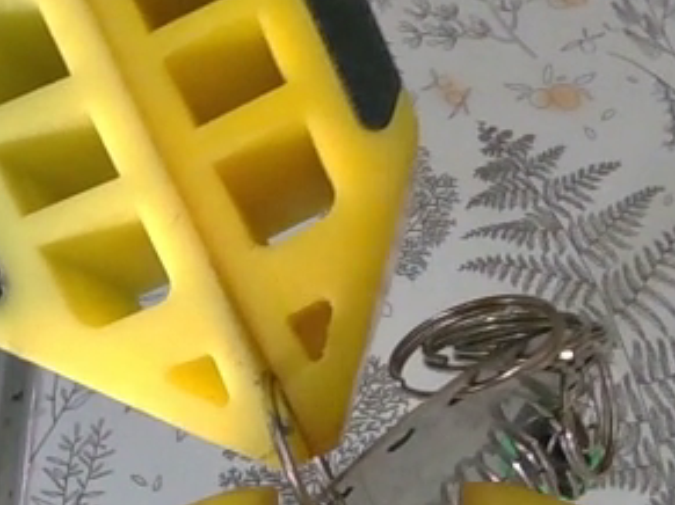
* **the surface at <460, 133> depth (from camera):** 341 millimeters
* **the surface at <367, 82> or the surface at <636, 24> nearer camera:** The surface at <367, 82>
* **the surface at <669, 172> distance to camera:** 331 millimeters
